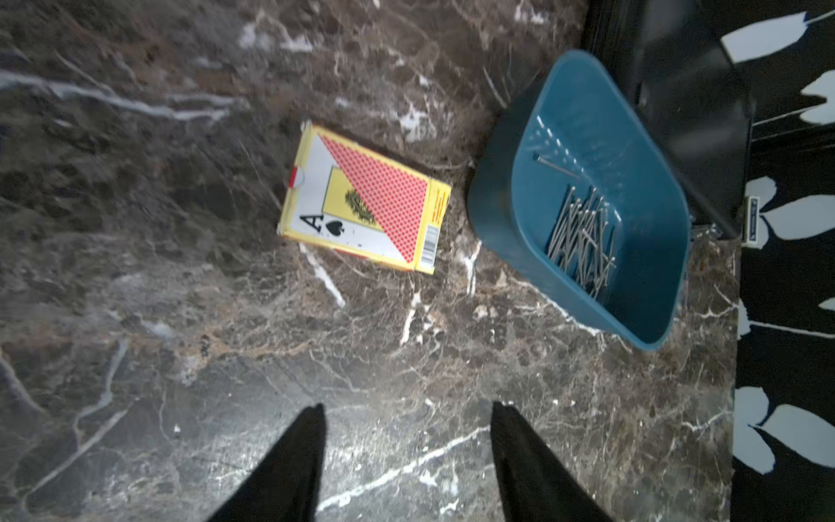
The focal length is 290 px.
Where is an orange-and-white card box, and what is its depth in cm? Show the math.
Pixel: (363, 205)
Edge pixels: (291, 178), (442, 220)
Size in pixels = √((442 − 291)² + (220 − 178)²) = 157 px
Physical size ≈ 10.4 cm
Distance = focal length × physical size / size in pixels = 290 × 10.4 / 157 = 19.2 cm
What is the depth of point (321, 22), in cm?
19.9
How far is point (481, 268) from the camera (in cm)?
25.9
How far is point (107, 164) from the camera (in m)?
0.148
